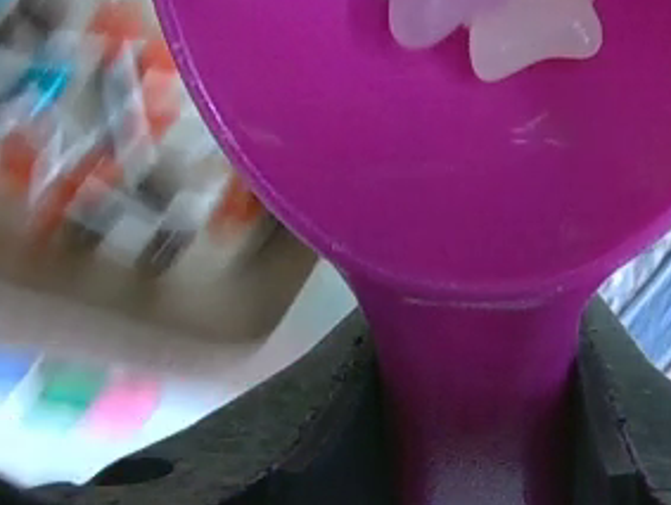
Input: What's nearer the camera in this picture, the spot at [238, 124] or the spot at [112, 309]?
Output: The spot at [238, 124].
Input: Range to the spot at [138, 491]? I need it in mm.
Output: 73 mm.
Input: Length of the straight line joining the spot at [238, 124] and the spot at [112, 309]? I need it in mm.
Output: 236 mm.
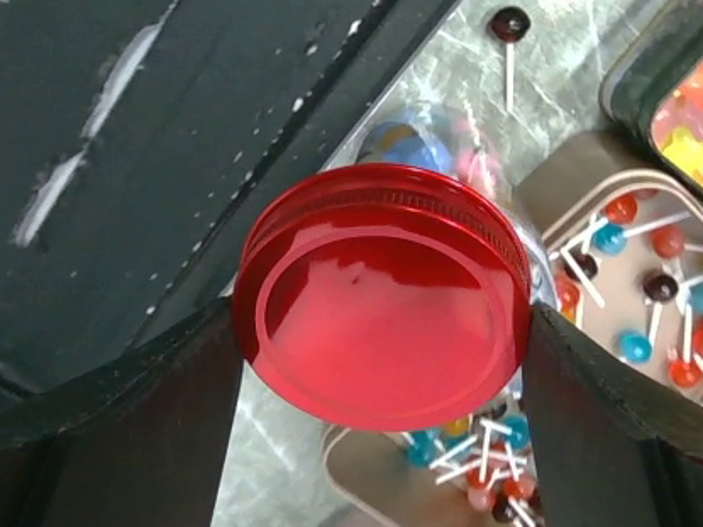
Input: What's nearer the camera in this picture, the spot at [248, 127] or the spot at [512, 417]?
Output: The spot at [248, 127].
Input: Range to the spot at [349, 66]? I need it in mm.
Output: 267 mm.
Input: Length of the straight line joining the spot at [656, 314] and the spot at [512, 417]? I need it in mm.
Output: 86 mm.
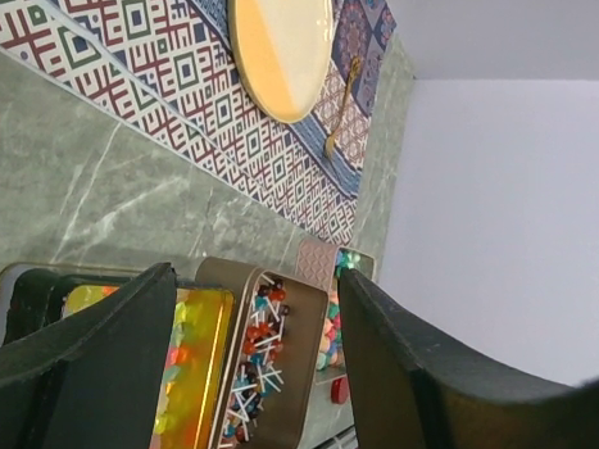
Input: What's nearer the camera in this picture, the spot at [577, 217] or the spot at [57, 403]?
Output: The spot at [57, 403].
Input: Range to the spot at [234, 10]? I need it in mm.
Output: 422 mm.
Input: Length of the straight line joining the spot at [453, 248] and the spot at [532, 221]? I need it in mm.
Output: 148 mm.
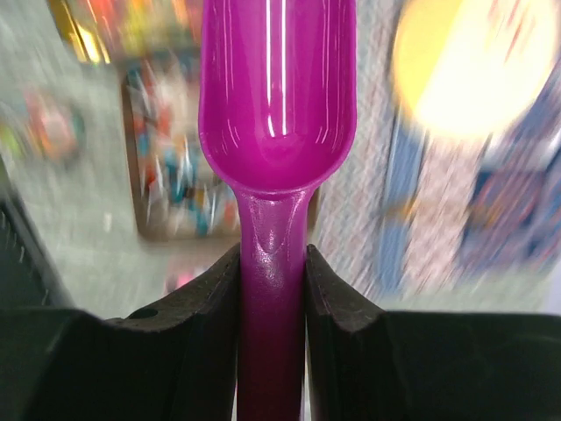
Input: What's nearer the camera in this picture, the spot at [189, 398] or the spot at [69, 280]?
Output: The spot at [189, 398].
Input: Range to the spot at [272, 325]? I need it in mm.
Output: 112 mm.
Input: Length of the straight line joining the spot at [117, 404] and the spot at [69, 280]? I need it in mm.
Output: 422 mm.
